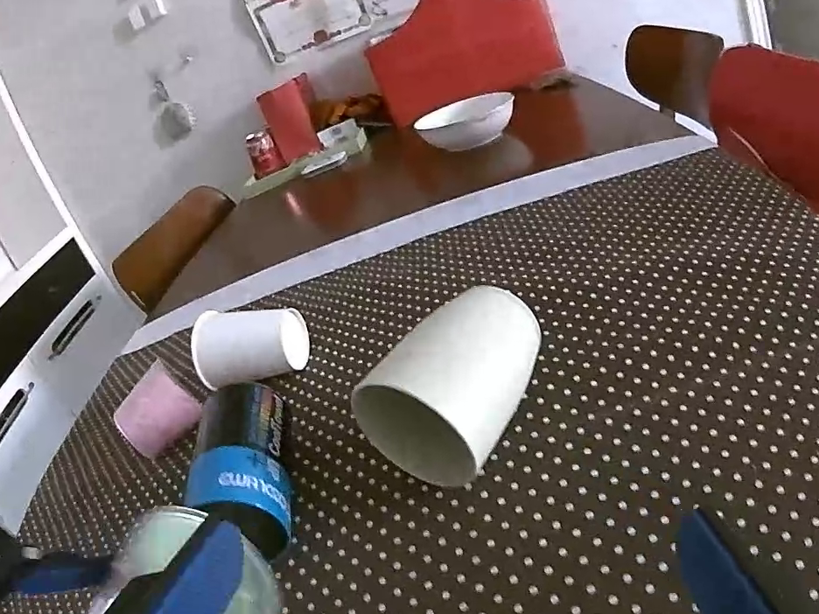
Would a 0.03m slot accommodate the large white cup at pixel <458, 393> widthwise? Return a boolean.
False
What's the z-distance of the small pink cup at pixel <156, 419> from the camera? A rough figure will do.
41cm
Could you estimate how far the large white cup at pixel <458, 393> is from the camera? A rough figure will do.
27cm
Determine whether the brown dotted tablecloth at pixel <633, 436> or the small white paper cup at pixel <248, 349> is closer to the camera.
The brown dotted tablecloth
